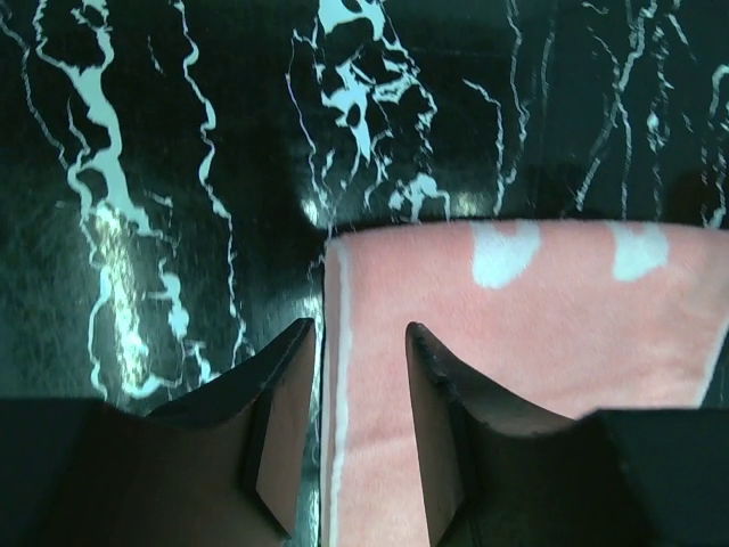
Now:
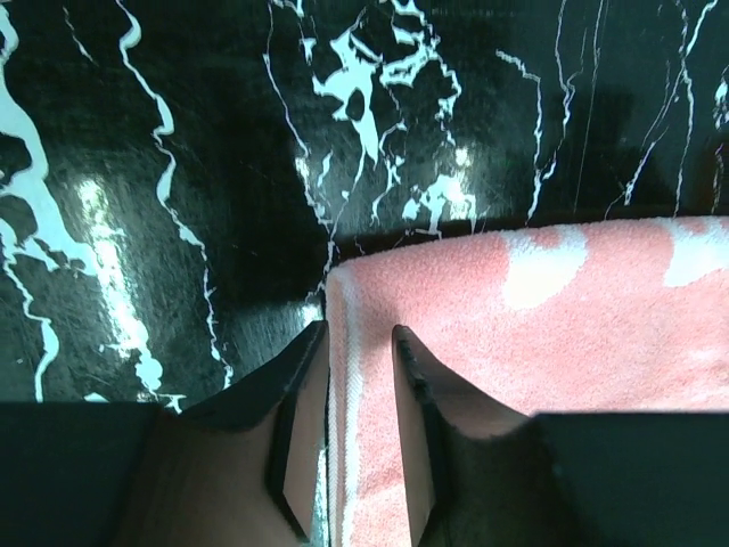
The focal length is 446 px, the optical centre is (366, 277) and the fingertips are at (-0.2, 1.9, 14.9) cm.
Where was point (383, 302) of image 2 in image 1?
[370, 269]
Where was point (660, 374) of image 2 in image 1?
[618, 363]
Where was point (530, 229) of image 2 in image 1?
[493, 220]
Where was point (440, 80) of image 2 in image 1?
[419, 100]
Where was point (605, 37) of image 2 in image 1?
[551, 73]
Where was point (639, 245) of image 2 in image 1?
[586, 240]
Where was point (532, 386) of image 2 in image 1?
[501, 363]
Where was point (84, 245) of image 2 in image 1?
[141, 210]
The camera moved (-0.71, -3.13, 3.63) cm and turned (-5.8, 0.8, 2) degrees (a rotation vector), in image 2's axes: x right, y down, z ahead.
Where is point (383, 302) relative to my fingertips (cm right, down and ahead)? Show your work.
Same point in image 1: (370, 269)
Lens distortion: small
Corrected for the turn = (370, 269) rotated by (5.8, -0.8, -2) degrees = (363, 224)
Parallax in y = 224 - 302 = -78 px
Pixels from centre = 224 - 277 = -53 px
Depth = (focal length * move down - pixels from centre * move ahead) / parallax = (446 * (-3.13) - (-53) * 3.63) / (-78) = (-1395.98 - (-192.39)) / (-78) = -1203.59 / (-78) = 15.4 cm
Right of the camera = (x - centre x) * depth / focal length = (383 - 366) * 15.4 / 446 = 0.6 cm
Down from the camera = (y - centre y) * depth / focal length = (302 - 277) * 15.4 / 446 = 0.9 cm
Offset = (right, down, depth) - fingertips = (0.6, 0.9, 15.4) - (-0.2, 1.9, 14.9) = (0.8, -1.0, 0.5) cm
Between the fingers? maybe
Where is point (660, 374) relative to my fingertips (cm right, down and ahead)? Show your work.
Same point in image 1: (618, 363)
Lens distortion: small
Corrected for the turn = (618, 363) rotated by (5.8, -0.8, -2) degrees = (609, 308)
Parallax in y = 308 - 374 = -66 px
Pixels from centre = 308 - 277 = 31 px
Depth = (focal length * move down - pixels from centre * move ahead) / parallax = (446 * (-3.13) - 31 * 3.63) / (-66) = (-1395.98 - 112.53) / (-66) = -1508.51 / (-66) = 22.9 cm
Right of the camera ≈ 15.3 cm
Down from the camera ≈ 5.0 cm
Offset = (right, down, depth) - fingertips = (15.3, 5.0, 22.9) - (-0.2, 1.9, 14.9) = (15.5, 3.1, 8.0) cm
Between the fingers? no
